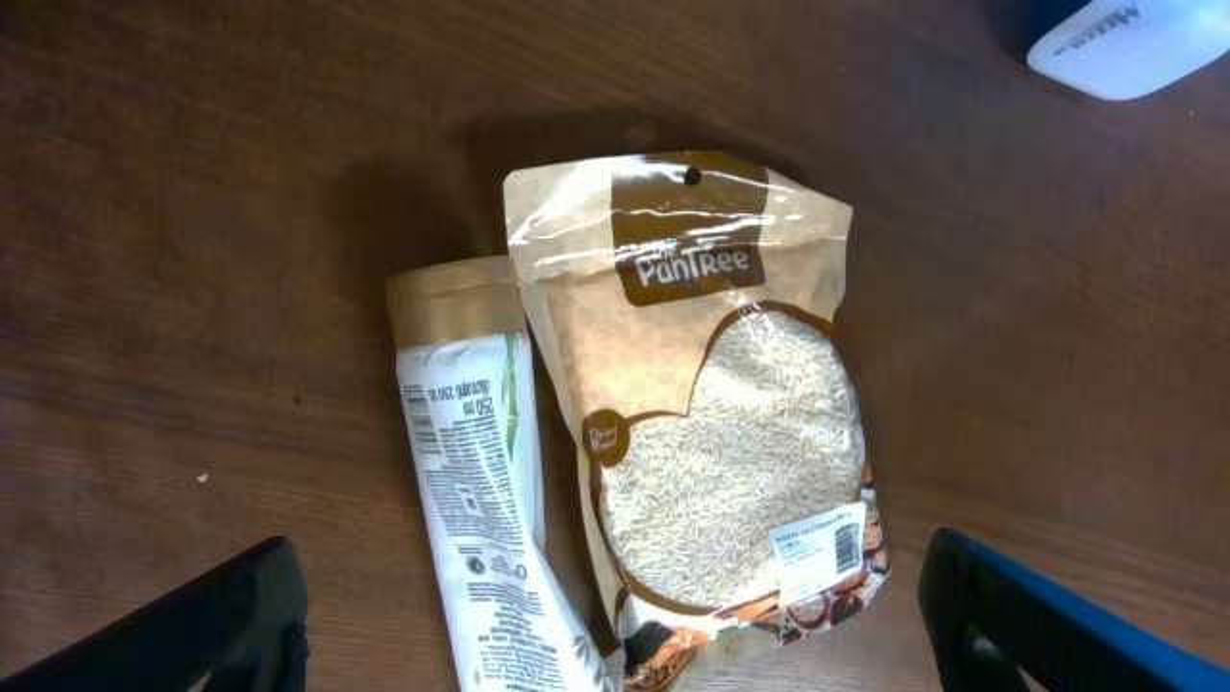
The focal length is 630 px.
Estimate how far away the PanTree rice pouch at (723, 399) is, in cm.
27.9
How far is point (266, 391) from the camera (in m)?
0.235
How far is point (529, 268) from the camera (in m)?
0.256
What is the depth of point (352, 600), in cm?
24.4
